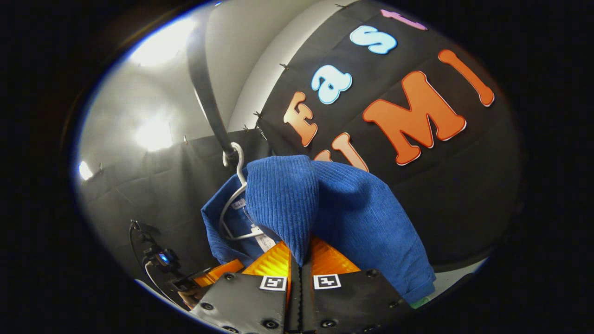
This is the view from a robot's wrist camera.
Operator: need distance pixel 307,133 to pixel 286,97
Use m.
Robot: 0.340 m
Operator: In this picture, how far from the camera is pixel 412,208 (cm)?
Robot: 58.3 cm
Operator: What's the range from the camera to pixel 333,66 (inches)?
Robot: 22.8 in
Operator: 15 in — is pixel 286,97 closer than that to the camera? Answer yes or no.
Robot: no
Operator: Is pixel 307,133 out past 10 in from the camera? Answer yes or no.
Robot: yes
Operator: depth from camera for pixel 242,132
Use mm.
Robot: 1172 mm
